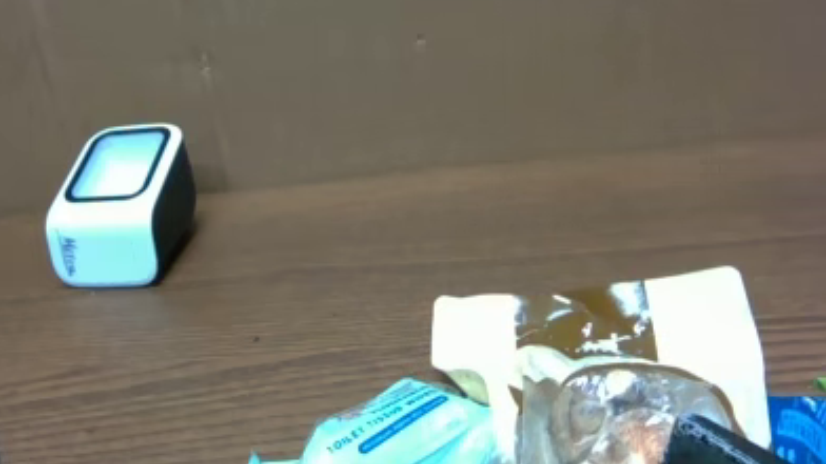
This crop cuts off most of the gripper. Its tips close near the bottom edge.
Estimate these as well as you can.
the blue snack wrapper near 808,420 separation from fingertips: 261 millimeters
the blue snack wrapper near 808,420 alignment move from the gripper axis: 189 millimeters to the right; 119 millimeters down
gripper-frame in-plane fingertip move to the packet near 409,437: 34 millimeters to the right; 141 millimeters down
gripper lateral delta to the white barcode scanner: 155 millimeters to the left
